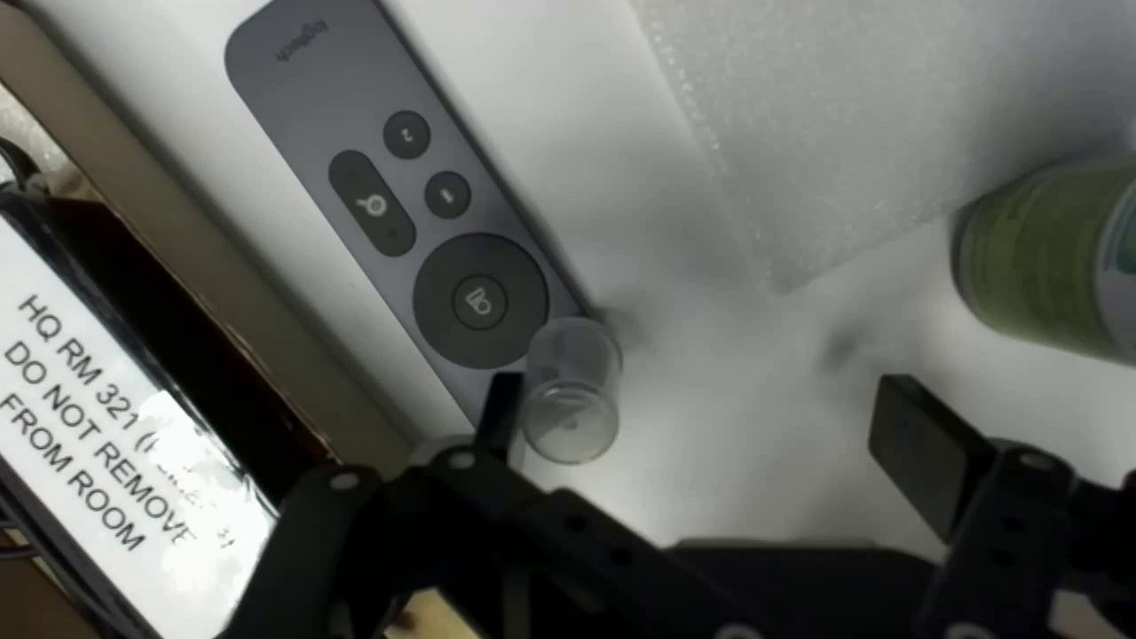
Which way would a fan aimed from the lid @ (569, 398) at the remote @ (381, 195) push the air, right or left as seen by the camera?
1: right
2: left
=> 2
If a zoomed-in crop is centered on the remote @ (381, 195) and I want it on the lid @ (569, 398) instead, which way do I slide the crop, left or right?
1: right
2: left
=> 1
